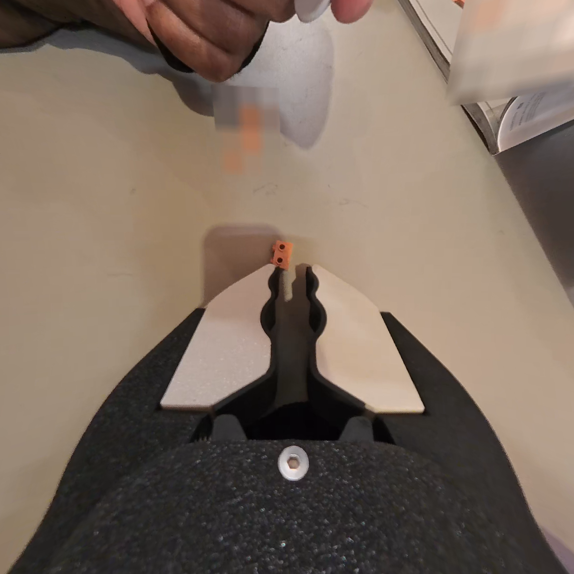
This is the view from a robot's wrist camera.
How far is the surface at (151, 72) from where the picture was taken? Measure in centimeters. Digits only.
17.1
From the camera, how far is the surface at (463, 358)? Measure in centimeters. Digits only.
15.3
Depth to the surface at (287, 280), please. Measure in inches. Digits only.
6.2
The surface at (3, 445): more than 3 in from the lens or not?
yes
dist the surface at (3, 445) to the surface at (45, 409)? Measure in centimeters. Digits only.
2.6
